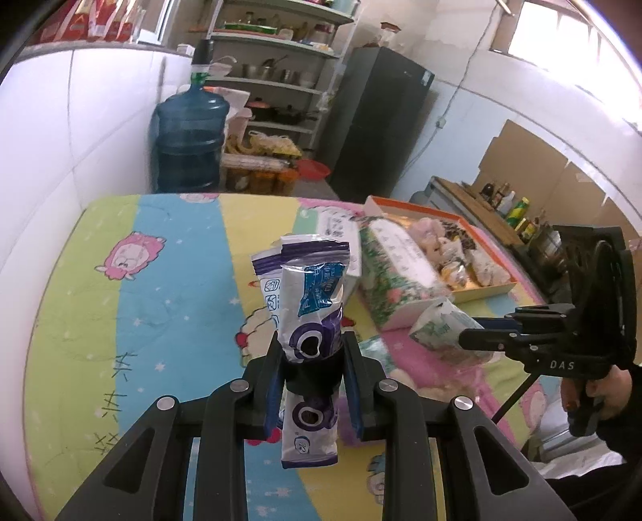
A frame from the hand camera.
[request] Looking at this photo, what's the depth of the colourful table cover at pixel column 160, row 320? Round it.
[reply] 8 in
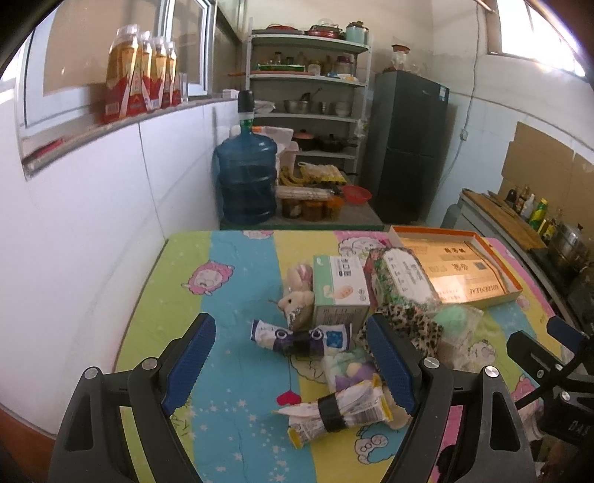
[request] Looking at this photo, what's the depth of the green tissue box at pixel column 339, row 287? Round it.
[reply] 11 in
